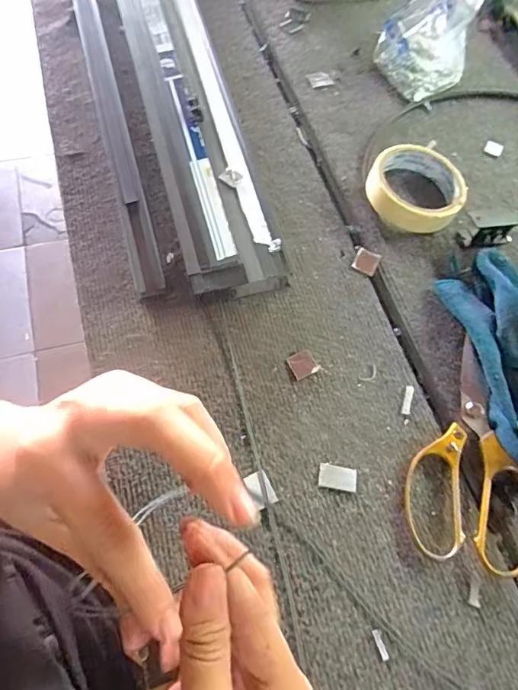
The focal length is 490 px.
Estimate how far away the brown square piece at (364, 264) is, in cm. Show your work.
Edge pixels: (354, 257), (378, 267)
Real span ≈ 2.4 cm
Span in the image = √((378 − 354)² + (267 − 257)²) = 26 px
Distance from the camera = focal length × real span ÷ span in the image = 490 × 2.4 ÷ 26 = 45.2 cm
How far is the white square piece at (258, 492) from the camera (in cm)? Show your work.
Edge pixels: (255, 472), (272, 504)
Real span ≈ 2.7 cm
Span in the image = √((272 − 255)² + (504 − 472)²) = 36 px
Distance from the camera = focal length × real span ÷ span in the image = 490 × 2.7 ÷ 36 = 36.8 cm
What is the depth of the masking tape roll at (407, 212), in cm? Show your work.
Edge pixels: (364, 188), (468, 188)
Real span ≈ 10.1 cm
Span in the image = 468 − 364 = 104 px
Distance from the camera = focal length × real span ÷ span in the image = 490 × 10.1 ÷ 104 = 47.6 cm
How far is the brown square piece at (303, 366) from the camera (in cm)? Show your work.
Edge pixels: (290, 373), (315, 359)
Real span ≈ 2.4 cm
Span in the image = √((315 − 290)² + (373 − 359)²) = 29 px
Distance from the camera = focal length × real span ÷ span in the image = 490 × 2.4 ÷ 29 = 40.6 cm
